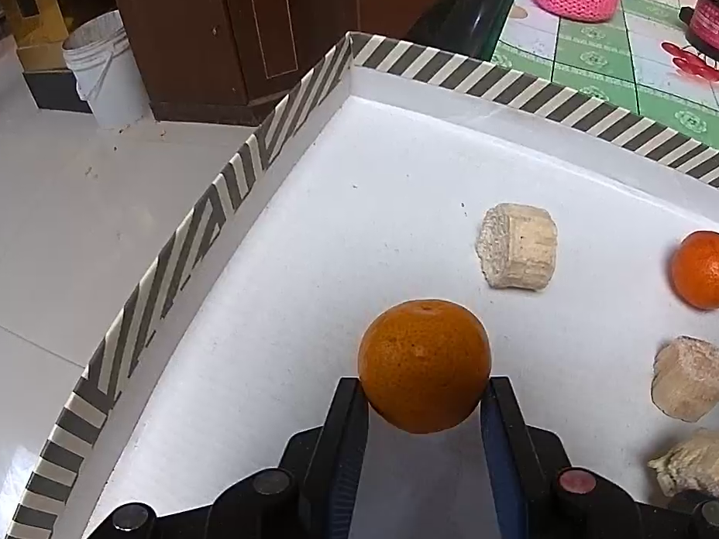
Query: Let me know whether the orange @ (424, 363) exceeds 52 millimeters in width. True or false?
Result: false
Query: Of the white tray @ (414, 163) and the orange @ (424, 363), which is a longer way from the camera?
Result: The white tray, I'd say.
